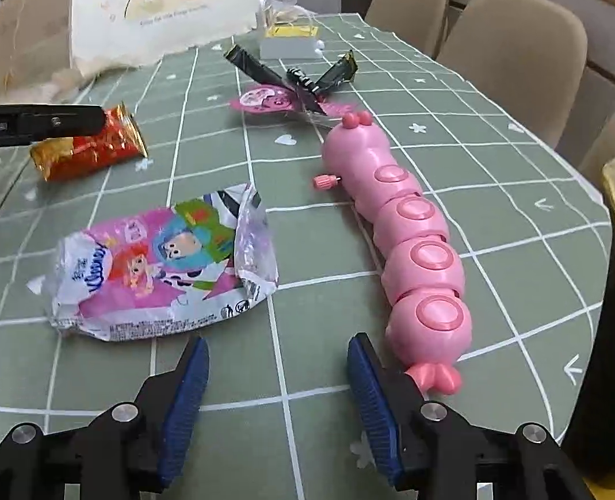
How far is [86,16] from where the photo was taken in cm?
33.8

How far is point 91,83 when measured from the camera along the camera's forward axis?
36.8cm

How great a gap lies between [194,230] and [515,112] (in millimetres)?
859

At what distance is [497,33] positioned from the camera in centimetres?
68.1

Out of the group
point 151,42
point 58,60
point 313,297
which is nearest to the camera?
point 313,297

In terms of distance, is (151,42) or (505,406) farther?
(151,42)

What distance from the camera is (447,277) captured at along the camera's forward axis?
0.123m

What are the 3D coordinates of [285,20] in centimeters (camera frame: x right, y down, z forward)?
(-3.0, -40.2, 52.9)

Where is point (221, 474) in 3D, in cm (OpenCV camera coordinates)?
(-2.7, 7.4, 9.8)

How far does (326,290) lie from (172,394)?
81mm

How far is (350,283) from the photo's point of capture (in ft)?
0.497

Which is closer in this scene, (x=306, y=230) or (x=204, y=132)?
(x=306, y=230)

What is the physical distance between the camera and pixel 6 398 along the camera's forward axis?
106 millimetres

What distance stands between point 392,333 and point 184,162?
6.76 inches

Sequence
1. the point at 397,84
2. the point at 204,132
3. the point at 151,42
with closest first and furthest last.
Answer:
the point at 204,132 < the point at 397,84 < the point at 151,42

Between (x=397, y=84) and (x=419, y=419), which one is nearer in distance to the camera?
(x=419, y=419)

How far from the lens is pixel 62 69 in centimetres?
34.6

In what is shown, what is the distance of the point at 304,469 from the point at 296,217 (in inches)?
4.66

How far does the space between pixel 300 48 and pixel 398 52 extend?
0.131m

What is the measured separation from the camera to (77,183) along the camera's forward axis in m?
0.213

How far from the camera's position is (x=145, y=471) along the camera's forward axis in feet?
0.191

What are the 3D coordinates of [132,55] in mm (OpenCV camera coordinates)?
(-233, -270, 391)

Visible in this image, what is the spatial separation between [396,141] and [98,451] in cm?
23.7
